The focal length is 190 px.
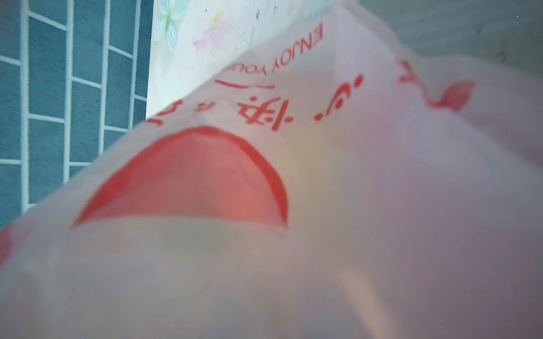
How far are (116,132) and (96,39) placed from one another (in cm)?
13.7

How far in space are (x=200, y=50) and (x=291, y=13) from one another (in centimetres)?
13.4

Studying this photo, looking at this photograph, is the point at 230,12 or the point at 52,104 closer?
the point at 230,12

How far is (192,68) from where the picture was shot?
0.245 m

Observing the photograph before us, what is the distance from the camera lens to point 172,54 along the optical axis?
0.905 ft

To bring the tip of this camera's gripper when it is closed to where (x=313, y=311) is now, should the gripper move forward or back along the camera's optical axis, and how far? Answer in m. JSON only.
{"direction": "back", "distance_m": 0.030}

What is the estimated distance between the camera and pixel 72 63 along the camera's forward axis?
0.290 meters

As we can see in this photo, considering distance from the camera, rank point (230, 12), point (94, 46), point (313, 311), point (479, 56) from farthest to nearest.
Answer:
1. point (94, 46)
2. point (230, 12)
3. point (479, 56)
4. point (313, 311)

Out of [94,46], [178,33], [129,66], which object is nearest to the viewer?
[178,33]

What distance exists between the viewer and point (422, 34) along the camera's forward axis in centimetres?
10.4

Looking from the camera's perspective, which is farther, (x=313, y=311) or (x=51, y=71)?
(x=51, y=71)

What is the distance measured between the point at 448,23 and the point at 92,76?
44.7 centimetres

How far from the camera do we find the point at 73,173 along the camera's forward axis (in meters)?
0.315

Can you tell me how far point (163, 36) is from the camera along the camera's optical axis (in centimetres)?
29.1

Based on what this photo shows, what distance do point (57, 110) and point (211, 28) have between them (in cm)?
27.2

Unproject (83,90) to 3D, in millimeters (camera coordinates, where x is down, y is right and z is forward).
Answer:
(-129, -307, 304)

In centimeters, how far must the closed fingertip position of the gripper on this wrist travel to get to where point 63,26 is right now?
43.6

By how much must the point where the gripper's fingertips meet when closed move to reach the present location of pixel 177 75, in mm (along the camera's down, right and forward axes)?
(-183, -136, 173)

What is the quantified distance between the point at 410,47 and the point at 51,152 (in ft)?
1.501

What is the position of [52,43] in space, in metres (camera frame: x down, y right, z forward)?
(-0.177, -0.317, 0.272)

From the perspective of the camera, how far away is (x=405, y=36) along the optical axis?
108mm

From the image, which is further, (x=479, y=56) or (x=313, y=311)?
(x=479, y=56)

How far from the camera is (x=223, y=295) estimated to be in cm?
6.1

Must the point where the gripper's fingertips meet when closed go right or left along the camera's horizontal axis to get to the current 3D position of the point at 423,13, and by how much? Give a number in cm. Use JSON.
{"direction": "right", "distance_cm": 8.2}

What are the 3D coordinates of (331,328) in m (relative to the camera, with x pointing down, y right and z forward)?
(0.049, 0.019, 0.066)

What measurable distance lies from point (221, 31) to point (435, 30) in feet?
0.643

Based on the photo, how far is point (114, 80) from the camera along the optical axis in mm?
331
